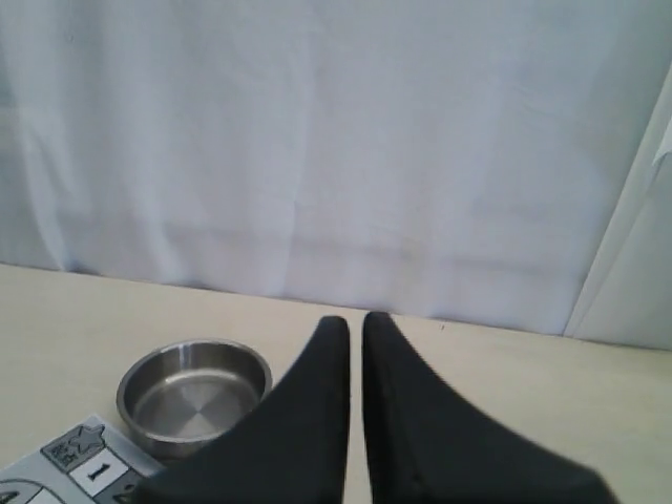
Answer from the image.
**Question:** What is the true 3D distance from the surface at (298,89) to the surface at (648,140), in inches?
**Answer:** Around 19.1 in.

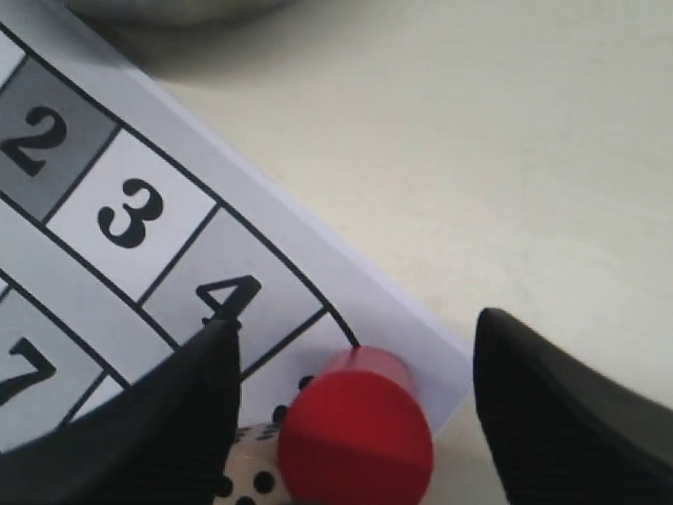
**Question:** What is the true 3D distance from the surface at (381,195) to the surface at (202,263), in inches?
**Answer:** Around 2.5 in.

